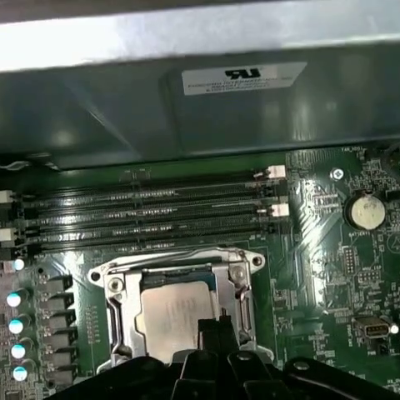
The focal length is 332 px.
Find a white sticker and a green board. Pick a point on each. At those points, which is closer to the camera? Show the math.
White sticker: at (244, 79), depth ≈ 8.4 cm
Green board: at (348, 267), depth ≈ 19.4 cm
Compare the depths: 8.4 < 19.4
Closer to the camera: white sticker
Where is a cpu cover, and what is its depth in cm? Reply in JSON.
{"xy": [119, 313], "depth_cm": 18.6}
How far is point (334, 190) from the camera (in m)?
0.195
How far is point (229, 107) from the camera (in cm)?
10.7
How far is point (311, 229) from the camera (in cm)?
19.4
